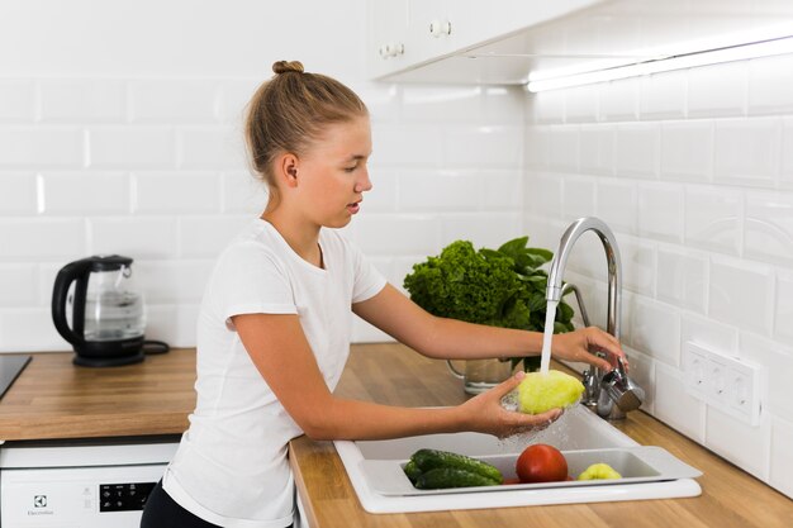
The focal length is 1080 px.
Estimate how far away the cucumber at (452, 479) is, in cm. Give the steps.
Edges: (415, 487), (500, 482)
Physical size ≈ 12.3 cm
Size in the image = √((500 − 415)² + (487 − 482)²) = 85 px
Distance = focal length × physical size ÷ size in the image = 1080 × 12.3 ÷ 85 = 156.3 cm
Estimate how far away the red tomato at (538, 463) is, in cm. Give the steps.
Edges: (515, 466), (568, 466)
Physical size ≈ 8.0 cm
Size in the image = 568 − 515 = 53 px
Distance = focal length × physical size ÷ size in the image = 1080 × 8.0 ÷ 53 = 163.0 cm
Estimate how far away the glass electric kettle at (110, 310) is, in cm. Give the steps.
Edges: (80, 258), (125, 365)
Physical size ≈ 26.6 cm
Size in the image = √((125 − 80)² + (365 − 258)²) = 116 px
Distance = focal length × physical size ÷ size in the image = 1080 × 26.6 ÷ 116 = 247.7 cm
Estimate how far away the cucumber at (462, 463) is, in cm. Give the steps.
Edges: (409, 460), (501, 473)
Physical size ≈ 13.8 cm
Size in the image = √((501 − 409)² + (473 − 460)²) = 93 px
Distance = focal length × physical size ÷ size in the image = 1080 × 13.8 ÷ 93 = 160.3 cm
